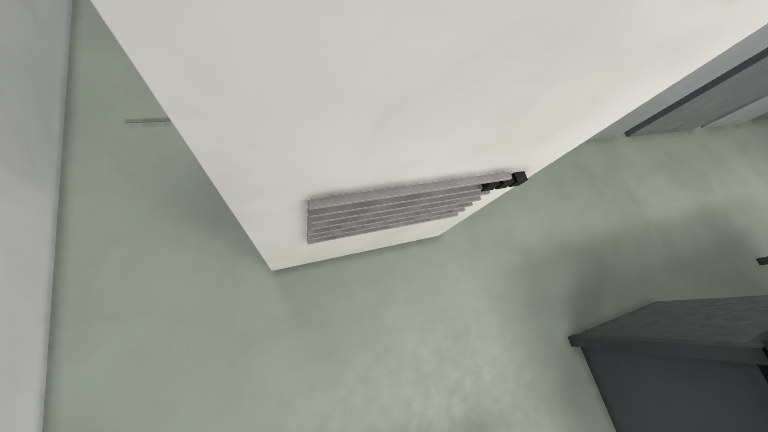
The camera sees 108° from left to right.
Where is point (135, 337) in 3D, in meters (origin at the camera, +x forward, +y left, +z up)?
(1.049, 0.926, -0.453)

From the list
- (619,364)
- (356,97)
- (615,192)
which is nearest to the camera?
(356,97)

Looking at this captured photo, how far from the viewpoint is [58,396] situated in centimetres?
94.5

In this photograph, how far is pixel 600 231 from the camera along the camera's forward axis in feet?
6.013

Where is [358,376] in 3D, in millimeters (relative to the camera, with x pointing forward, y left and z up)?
(1192, 108, -680)

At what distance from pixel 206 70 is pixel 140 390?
4.156ft

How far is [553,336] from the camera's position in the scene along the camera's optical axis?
1.489 metres

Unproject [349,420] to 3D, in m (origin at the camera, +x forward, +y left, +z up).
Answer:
(1.131, 0.139, -0.822)

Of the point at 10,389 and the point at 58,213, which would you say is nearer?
the point at 10,389

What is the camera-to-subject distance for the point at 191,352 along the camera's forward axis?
1.076 m

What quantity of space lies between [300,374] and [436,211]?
0.863 meters

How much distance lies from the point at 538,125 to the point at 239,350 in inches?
49.77

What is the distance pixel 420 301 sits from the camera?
1.371 m

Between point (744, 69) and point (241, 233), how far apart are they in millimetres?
2936

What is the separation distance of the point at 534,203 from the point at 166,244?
1960mm

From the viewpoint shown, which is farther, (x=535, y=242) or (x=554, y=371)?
(x=535, y=242)

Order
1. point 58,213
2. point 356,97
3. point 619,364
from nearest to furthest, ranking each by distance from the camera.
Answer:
point 356,97 < point 58,213 < point 619,364

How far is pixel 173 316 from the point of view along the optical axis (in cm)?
110.0

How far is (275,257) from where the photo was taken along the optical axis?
1033 millimetres

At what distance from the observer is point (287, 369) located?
1.136 m

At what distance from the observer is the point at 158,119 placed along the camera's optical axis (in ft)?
4.400

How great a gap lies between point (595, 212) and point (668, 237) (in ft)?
2.035

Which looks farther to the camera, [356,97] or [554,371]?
[554,371]
